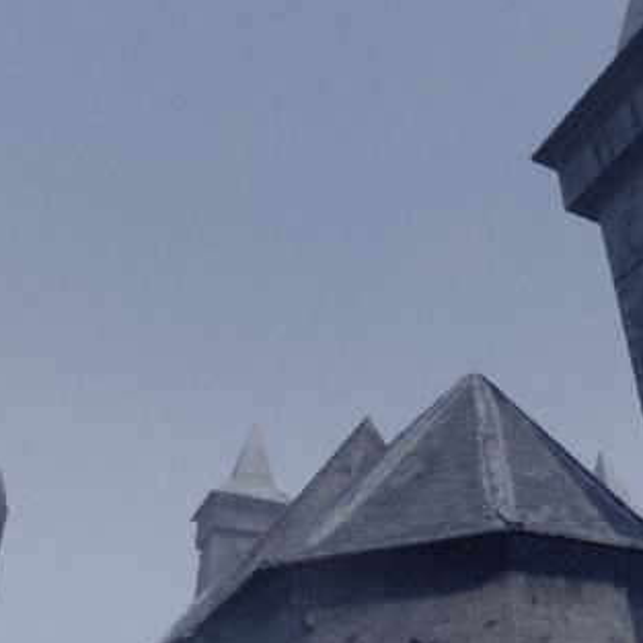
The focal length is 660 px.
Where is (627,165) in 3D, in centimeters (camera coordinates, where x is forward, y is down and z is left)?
(1181, -257, -533)

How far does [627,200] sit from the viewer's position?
11.6m

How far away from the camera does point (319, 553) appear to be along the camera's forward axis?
9225mm

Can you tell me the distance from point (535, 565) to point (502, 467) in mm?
1895

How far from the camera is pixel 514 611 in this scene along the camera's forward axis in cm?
797

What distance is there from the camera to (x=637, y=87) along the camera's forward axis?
11.7 m

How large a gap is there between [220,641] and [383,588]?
21.3 ft

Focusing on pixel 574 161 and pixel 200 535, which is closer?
pixel 574 161

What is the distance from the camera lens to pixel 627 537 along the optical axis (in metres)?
9.09

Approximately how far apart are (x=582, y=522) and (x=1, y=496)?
18.4 m

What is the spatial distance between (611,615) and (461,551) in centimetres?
228

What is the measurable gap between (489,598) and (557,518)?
5.71ft

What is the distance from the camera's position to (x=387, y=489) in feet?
35.0

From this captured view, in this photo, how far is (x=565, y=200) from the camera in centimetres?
1266

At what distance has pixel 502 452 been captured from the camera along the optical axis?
414 inches

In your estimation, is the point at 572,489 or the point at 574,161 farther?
the point at 574,161

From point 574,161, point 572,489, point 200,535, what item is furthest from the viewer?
point 200,535

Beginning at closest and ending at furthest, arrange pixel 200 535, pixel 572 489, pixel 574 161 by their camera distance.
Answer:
pixel 572 489 < pixel 574 161 < pixel 200 535

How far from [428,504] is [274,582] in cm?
327

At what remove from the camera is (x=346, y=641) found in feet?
29.1

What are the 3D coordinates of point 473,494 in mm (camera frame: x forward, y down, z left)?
(9528, 2652, -2313)

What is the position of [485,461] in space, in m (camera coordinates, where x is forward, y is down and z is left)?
(10.23, 2.30, -2.66)
